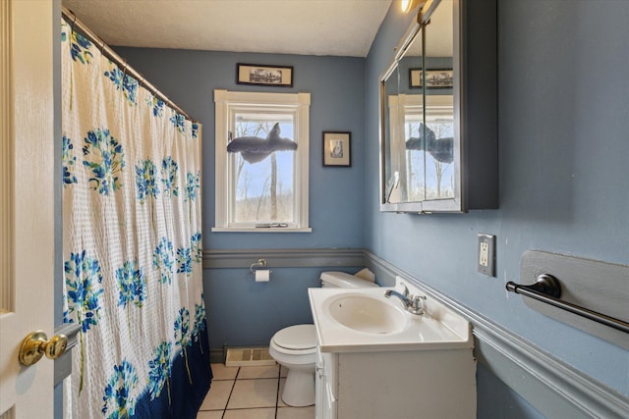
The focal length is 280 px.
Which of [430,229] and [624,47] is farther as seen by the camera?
[430,229]

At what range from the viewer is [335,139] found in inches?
89.3

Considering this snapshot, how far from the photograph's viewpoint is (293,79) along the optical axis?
2.25 m

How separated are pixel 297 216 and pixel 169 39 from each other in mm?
1599

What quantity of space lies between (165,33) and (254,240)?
161cm

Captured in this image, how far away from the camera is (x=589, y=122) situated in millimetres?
571

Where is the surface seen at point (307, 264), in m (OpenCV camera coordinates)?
(-0.06, 0.44, 2.26)

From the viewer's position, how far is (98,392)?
3.50ft

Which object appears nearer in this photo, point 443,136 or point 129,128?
point 443,136

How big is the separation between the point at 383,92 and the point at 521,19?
93 centimetres

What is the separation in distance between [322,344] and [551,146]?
823 mm

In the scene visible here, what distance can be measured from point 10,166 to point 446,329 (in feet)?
4.25

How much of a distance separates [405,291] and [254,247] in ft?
4.08

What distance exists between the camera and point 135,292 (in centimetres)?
131

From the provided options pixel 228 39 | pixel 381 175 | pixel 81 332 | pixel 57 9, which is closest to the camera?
pixel 57 9

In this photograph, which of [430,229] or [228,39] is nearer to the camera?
[430,229]

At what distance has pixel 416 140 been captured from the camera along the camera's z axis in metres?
1.22

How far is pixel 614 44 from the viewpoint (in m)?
0.53

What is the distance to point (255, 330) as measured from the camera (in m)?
2.24

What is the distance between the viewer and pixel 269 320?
7.38 feet

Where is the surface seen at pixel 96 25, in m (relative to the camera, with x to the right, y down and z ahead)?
(-1.46, -1.24, 1.90)

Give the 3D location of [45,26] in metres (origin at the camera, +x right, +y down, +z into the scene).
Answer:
(-0.59, -0.40, 0.63)

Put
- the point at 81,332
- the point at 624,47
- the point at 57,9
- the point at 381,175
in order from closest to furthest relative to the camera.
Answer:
1. the point at 624,47
2. the point at 57,9
3. the point at 81,332
4. the point at 381,175
